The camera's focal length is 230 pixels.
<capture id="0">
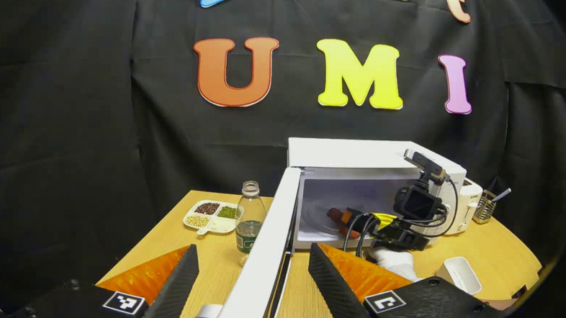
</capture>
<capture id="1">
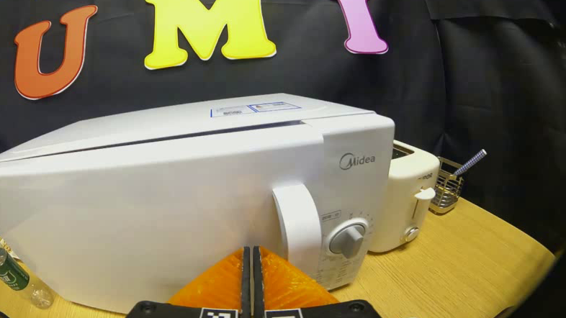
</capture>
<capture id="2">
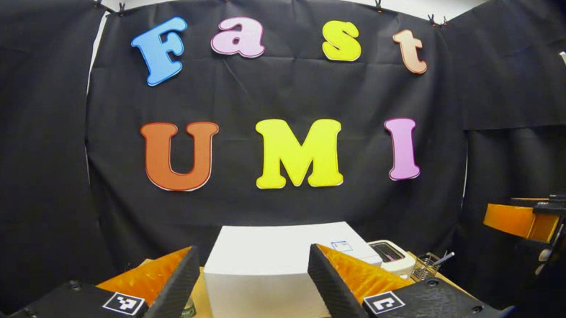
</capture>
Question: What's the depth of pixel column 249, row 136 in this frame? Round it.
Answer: roughly 84 cm

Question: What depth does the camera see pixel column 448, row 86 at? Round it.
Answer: roughly 88 cm

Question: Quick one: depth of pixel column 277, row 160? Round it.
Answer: roughly 86 cm

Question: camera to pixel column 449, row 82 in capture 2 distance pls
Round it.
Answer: roughly 88 cm

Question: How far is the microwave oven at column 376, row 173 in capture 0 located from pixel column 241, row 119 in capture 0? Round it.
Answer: roughly 53 cm

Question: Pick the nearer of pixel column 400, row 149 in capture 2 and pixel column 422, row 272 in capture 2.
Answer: pixel column 422, row 272 in capture 2

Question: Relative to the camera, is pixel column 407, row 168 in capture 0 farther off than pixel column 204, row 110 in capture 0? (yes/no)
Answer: no

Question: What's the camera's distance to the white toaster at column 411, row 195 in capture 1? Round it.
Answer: roughly 26 cm

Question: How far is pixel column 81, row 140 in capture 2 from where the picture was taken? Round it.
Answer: roughly 63 cm

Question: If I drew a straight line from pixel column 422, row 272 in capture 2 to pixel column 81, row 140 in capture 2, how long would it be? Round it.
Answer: roughly 134 cm

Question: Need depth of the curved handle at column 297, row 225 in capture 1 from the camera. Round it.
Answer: roughly 13 cm

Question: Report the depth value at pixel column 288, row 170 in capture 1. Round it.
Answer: roughly 14 cm

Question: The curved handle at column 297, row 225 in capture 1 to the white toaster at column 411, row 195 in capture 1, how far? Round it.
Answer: roughly 21 cm

